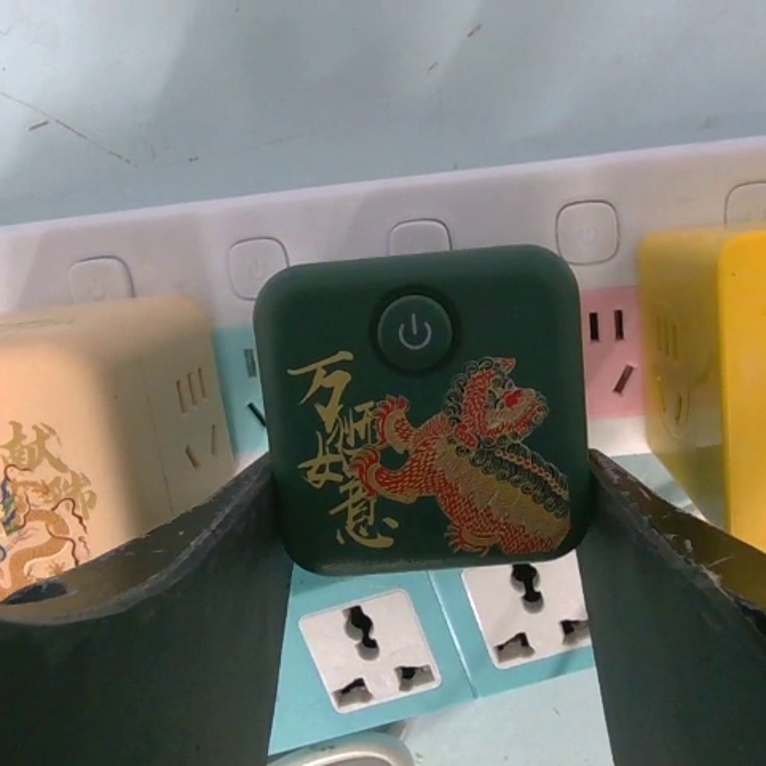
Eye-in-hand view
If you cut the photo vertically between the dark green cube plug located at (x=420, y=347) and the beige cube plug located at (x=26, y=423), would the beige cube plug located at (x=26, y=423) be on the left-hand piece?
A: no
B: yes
B
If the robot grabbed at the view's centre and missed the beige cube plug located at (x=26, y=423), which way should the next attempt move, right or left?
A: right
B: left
B
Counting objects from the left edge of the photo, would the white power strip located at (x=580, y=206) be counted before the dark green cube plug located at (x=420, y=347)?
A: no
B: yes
A
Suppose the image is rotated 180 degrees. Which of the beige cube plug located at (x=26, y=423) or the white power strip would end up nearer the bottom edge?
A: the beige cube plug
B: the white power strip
B
